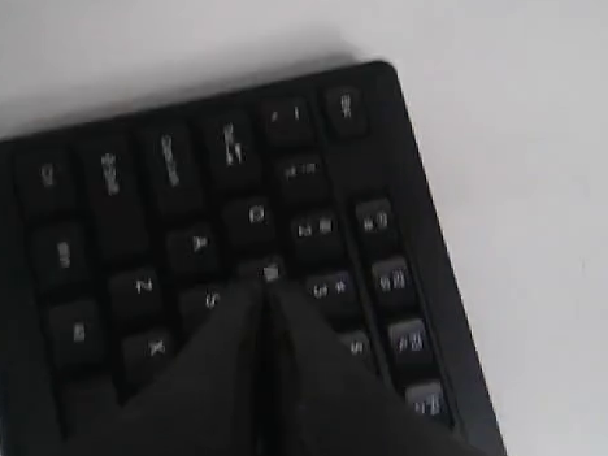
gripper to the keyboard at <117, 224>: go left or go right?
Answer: left
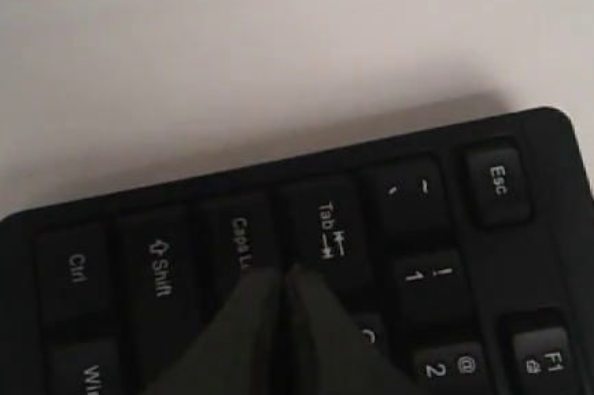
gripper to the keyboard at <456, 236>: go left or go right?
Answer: right
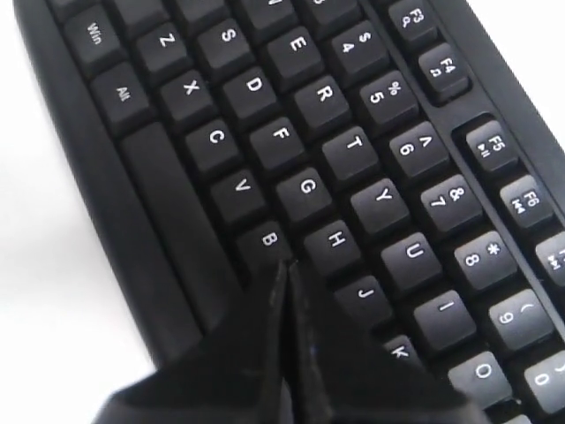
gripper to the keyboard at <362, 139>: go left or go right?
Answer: right
